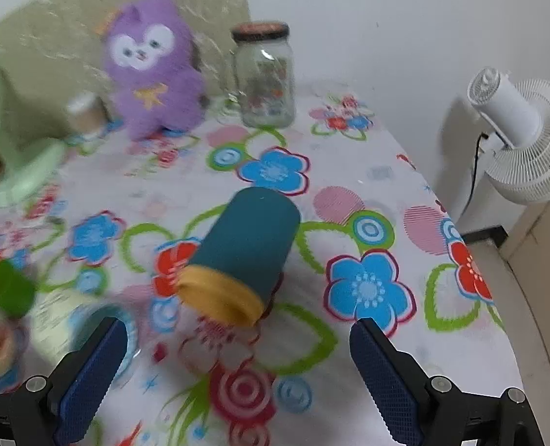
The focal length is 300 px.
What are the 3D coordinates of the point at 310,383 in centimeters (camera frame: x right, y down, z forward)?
(2.8, 11.4, 19.3)

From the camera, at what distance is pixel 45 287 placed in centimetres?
24.8

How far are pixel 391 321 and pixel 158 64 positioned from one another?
0.41 metres

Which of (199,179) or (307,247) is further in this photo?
(199,179)

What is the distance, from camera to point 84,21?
32.8 centimetres

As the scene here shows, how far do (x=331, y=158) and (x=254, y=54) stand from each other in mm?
158

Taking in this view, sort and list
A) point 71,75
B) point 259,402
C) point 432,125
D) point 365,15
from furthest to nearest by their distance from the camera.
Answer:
point 432,125
point 365,15
point 71,75
point 259,402

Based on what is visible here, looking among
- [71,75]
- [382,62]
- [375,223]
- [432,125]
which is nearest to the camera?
[375,223]

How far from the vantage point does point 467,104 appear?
0.59 meters

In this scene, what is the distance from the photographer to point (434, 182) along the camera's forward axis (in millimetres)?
773

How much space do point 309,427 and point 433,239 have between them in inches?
8.20

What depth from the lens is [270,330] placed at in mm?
221

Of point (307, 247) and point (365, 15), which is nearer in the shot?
point (307, 247)

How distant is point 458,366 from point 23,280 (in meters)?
0.42

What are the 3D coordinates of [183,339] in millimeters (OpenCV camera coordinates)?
(-71, 92, 217)

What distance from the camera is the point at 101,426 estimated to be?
164 millimetres

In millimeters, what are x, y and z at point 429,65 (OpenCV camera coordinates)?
(333, -330, 508)

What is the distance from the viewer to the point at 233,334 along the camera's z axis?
0.721 ft

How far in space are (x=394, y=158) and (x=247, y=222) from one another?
23.4 centimetres

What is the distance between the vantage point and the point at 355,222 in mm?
291

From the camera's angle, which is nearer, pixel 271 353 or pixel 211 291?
pixel 211 291

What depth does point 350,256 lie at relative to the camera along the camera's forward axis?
0.26m

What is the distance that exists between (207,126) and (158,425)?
0.39 meters
